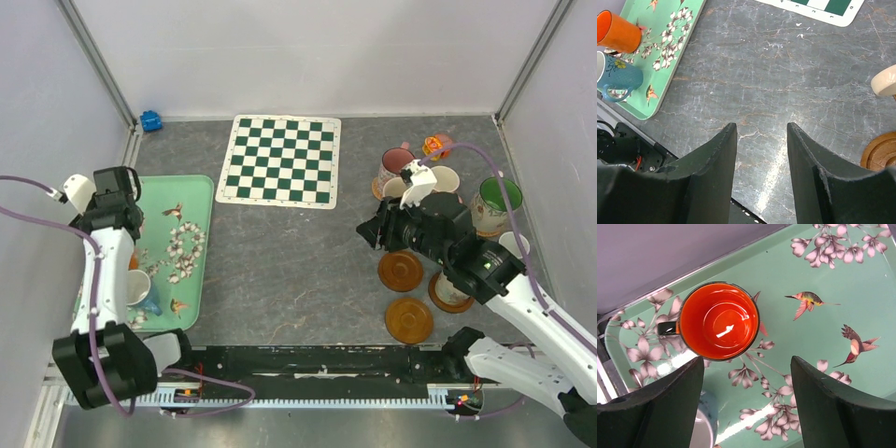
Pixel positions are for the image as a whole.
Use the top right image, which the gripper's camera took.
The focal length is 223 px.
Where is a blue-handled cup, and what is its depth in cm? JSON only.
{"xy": [611, 72], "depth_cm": 49.4}
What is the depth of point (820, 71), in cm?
38.7
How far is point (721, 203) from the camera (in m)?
0.093
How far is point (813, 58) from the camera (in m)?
0.397
